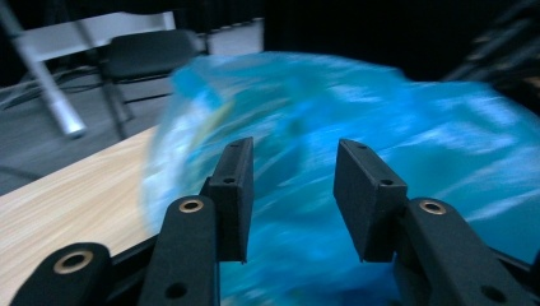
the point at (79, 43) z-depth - 150 cm
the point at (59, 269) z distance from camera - 5 cm
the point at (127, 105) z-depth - 157 cm
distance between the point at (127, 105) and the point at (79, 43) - 40 cm
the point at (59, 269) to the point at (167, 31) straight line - 143 cm
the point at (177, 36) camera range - 124 cm
